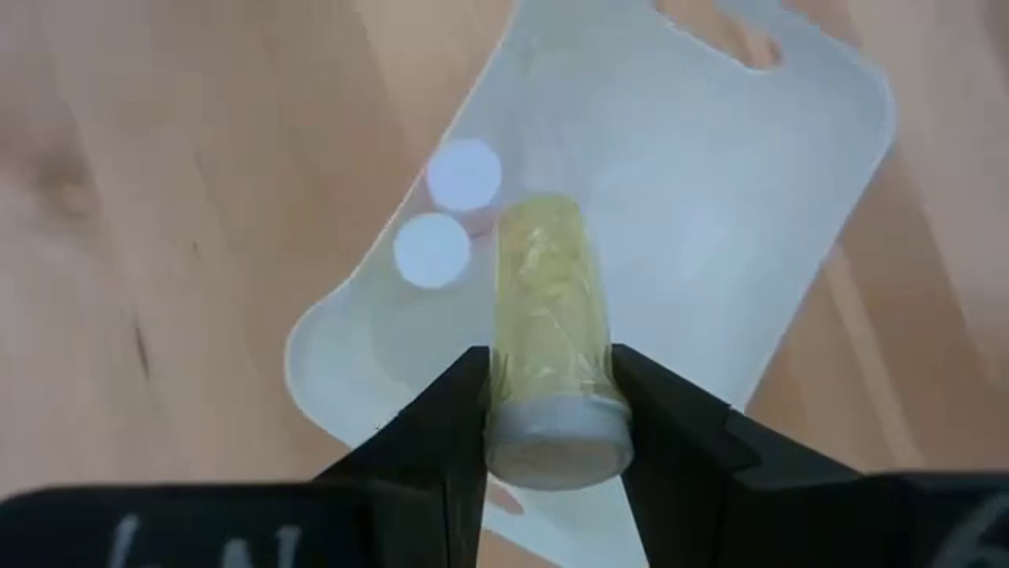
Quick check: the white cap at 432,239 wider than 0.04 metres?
nope

